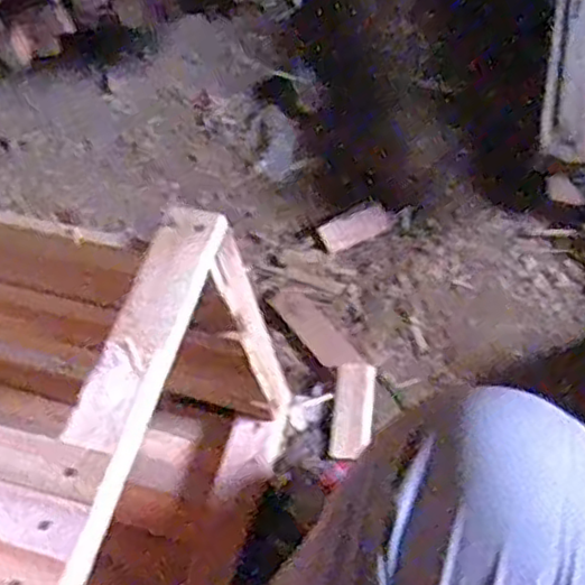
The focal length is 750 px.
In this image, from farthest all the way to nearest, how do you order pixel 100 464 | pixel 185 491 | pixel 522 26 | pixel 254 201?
pixel 254 201
pixel 522 26
pixel 185 491
pixel 100 464

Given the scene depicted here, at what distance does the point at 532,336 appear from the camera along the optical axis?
782 mm

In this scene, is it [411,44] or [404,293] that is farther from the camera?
[411,44]

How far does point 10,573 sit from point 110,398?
0.097 metres

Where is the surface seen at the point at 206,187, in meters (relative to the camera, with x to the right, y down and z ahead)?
(-0.104, -0.128, 0.913)

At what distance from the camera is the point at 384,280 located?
831mm

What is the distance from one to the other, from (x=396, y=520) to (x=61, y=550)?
0.197 m

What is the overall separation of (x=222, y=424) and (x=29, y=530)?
0.369 meters

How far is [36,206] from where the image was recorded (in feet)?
3.003

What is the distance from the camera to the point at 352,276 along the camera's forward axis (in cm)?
83.6

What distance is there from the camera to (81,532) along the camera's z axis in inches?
14.82

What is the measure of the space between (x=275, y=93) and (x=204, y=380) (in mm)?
405

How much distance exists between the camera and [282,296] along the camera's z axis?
2.734 ft

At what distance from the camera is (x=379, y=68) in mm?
924

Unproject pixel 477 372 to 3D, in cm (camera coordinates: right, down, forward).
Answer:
(19.4, 8.4, 77.4)

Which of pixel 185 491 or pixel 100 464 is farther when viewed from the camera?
pixel 185 491

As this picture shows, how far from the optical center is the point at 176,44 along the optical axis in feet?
3.329

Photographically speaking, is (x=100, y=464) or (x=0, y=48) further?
(x=0, y=48)

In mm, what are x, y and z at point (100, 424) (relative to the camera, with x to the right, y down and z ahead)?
(-103, 71, 408)

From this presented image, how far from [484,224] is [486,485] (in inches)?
18.83

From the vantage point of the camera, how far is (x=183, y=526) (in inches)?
27.67

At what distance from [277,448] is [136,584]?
0.174 metres

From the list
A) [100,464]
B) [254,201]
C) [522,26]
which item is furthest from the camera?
[254,201]
